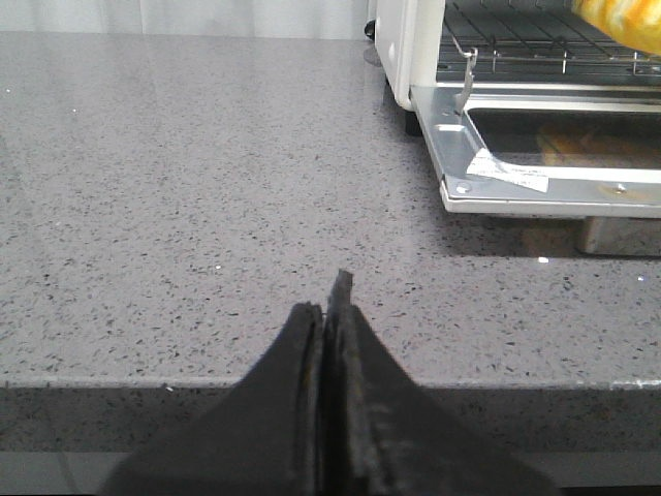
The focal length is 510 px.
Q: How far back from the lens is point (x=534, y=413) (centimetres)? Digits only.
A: 18.8
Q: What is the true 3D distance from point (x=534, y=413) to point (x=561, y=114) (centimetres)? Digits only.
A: 25.2
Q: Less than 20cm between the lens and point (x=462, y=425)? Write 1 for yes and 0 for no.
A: 1
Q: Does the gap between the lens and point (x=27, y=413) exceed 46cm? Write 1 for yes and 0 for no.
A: 0
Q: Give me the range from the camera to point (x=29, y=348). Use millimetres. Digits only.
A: 196
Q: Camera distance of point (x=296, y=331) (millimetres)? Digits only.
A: 105
